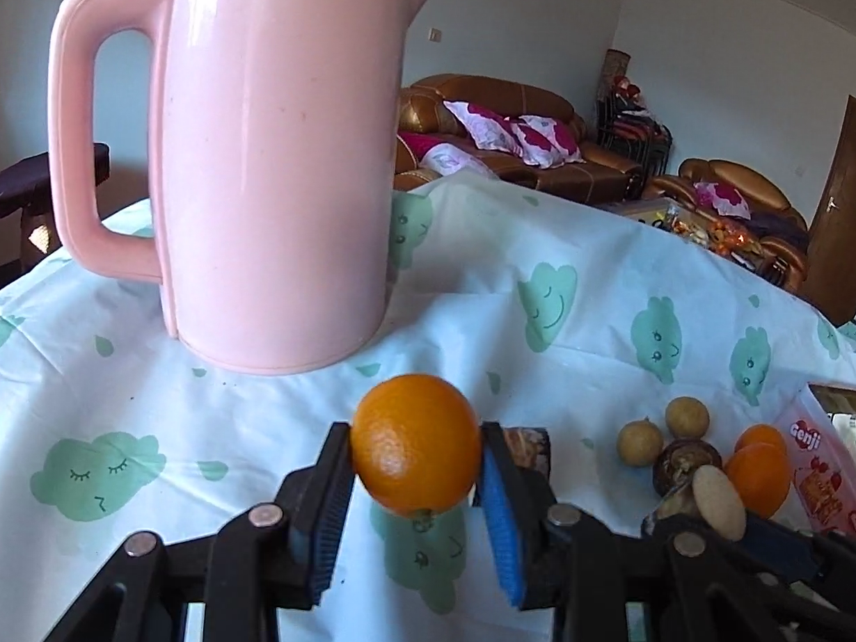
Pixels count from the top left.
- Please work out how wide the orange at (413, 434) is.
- 0.033 m
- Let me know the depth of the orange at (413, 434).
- 0.100 m
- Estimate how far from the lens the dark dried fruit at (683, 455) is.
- 0.171 m
